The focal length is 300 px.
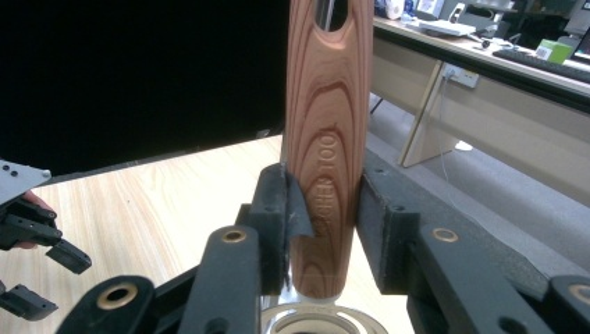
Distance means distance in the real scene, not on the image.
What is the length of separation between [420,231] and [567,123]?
4.899ft

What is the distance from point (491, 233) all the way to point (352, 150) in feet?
5.554

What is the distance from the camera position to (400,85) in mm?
1666

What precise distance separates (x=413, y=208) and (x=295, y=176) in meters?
0.035

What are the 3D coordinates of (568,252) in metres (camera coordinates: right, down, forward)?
(1.303, 0.409, 1.430)

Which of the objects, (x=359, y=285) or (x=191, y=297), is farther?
(x=359, y=285)

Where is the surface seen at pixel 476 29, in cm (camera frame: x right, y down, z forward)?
(99.2, -74.5, 163.5)

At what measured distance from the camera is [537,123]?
1.227 meters

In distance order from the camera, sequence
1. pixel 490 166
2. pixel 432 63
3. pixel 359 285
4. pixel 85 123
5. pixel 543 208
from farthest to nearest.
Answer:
1. pixel 490 166
2. pixel 543 208
3. pixel 432 63
4. pixel 85 123
5. pixel 359 285

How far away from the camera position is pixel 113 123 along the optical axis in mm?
718

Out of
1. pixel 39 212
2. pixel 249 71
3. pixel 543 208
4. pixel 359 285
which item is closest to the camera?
pixel 39 212

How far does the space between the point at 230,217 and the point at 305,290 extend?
386 millimetres

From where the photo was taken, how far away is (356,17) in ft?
0.252

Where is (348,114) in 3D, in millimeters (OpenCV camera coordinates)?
(15, -14, 85)

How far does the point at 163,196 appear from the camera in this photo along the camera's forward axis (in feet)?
1.616

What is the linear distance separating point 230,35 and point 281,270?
79.3 cm

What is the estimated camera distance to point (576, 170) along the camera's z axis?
1168mm

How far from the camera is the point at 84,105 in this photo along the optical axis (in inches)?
26.56

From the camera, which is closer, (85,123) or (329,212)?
(329,212)

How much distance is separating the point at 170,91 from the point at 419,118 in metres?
1.302

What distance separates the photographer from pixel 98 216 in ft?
1.454

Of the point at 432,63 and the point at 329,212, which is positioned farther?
the point at 432,63

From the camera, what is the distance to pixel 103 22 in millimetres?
637
